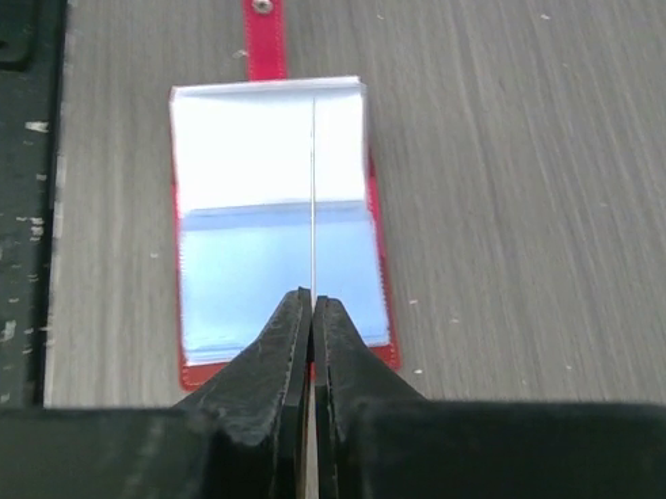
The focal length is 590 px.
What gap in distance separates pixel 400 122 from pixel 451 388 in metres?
0.147

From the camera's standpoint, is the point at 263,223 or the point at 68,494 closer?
the point at 68,494

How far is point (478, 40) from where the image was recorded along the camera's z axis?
14.03 inches

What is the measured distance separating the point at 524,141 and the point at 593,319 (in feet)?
0.348

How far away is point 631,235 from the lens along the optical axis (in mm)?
329

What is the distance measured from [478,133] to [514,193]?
0.132 ft

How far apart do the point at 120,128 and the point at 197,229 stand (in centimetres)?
7.5

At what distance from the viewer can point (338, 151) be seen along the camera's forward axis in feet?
0.971

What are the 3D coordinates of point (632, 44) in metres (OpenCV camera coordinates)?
(0.191, -0.131, 0.373)

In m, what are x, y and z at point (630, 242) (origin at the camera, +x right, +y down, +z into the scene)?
(0.165, -0.004, 0.327)

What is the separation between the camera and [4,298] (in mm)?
269

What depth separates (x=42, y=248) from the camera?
281 mm

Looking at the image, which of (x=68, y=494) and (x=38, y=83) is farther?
(x=38, y=83)

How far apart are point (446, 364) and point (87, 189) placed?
20.0 centimetres

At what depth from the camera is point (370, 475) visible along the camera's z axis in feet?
0.106

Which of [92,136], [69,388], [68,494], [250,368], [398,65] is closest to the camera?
[68,494]

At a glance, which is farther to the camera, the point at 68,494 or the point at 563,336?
the point at 563,336

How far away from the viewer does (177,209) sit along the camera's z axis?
292mm

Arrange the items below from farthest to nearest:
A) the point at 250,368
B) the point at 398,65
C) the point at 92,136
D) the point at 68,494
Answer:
1. the point at 398,65
2. the point at 92,136
3. the point at 250,368
4. the point at 68,494

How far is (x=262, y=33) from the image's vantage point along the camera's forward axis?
31.5cm

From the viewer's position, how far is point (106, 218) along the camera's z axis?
0.948 ft

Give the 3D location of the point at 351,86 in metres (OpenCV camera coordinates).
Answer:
(0.009, -0.082, 0.292)

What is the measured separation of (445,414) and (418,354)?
26.2 cm
